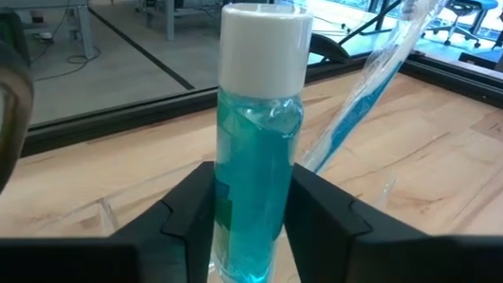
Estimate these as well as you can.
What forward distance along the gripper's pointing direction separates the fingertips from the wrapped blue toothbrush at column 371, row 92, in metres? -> I'd say 0.043 metres.
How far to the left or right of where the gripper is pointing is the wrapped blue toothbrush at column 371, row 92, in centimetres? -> Roughly 6.1 centimetres to the right for the wrapped blue toothbrush at column 371, row 92.
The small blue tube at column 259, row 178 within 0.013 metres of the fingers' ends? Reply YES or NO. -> NO.
